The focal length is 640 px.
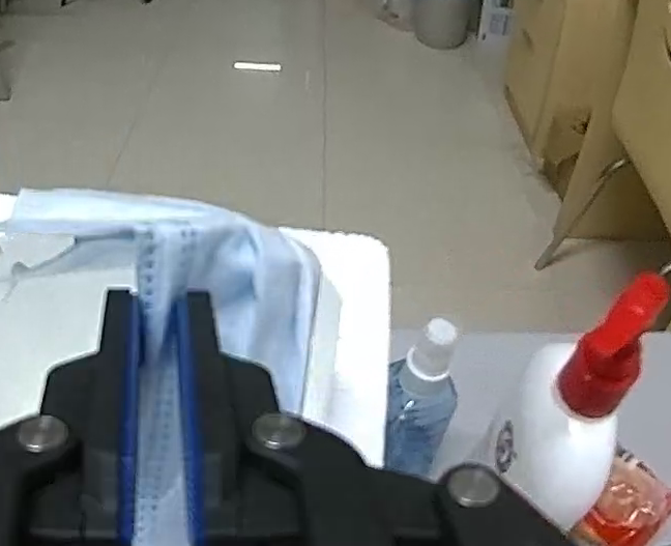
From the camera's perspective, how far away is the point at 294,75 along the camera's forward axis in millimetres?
2130

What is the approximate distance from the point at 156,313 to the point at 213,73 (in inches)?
84.45

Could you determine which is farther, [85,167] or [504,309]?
[85,167]

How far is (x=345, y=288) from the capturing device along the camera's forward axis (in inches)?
9.13

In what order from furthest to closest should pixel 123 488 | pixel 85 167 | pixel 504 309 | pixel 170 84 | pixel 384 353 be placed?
pixel 170 84
pixel 85 167
pixel 504 309
pixel 384 353
pixel 123 488

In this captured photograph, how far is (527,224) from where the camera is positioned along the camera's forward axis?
1.702 meters

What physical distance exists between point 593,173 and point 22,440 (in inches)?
59.07

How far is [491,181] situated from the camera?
5.967 ft

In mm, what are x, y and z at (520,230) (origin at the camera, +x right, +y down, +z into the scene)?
(508, -96, 1686)

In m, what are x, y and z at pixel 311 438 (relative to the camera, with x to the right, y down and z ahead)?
(-0.002, 0.023, 0.086)

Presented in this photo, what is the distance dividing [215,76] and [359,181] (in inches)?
27.92

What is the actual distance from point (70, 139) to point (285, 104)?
27.32 inches

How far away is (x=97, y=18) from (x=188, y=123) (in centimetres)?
94.2

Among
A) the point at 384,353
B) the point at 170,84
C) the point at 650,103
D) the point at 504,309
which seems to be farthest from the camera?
the point at 170,84

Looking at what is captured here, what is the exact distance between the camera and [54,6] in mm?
2418

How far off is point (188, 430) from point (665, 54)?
1.160m

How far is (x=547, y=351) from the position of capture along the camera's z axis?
24.9 centimetres

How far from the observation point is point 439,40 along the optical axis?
2.331 meters

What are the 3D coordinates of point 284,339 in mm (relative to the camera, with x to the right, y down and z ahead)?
(-11, 15, 140)

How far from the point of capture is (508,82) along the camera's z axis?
2055 millimetres

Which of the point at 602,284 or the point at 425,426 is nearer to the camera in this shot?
the point at 425,426

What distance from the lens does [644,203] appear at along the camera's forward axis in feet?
4.881

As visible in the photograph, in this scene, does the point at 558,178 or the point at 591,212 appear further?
the point at 558,178
